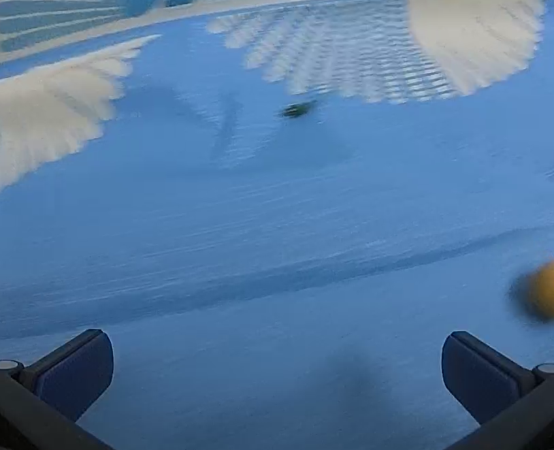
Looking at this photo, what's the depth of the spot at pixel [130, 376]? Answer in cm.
20.2 centimeters
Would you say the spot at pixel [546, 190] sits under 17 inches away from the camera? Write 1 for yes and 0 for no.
1
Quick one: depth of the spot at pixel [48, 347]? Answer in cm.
21.3 centimeters
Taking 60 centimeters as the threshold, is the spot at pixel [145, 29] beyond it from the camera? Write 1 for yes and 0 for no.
0
